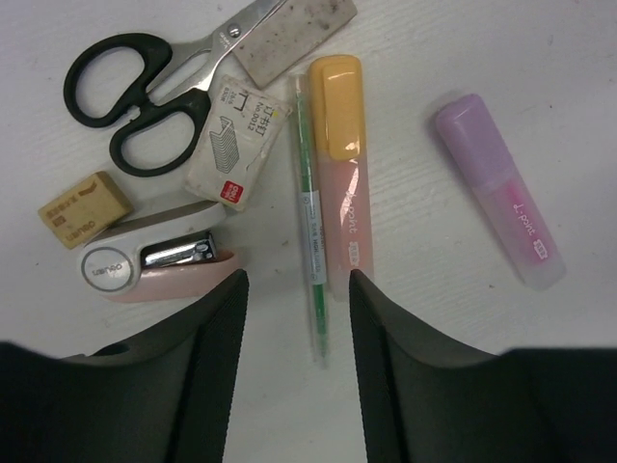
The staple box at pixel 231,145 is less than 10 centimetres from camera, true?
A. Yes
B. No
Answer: B
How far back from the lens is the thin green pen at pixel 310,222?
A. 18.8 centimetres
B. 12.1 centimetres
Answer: A
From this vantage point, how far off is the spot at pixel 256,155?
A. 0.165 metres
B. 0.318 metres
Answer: A
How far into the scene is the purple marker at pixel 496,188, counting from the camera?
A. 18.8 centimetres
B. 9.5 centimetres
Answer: A
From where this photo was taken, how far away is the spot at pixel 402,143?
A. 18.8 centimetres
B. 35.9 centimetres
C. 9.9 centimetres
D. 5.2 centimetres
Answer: A
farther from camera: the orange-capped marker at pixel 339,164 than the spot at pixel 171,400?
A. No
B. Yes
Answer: B
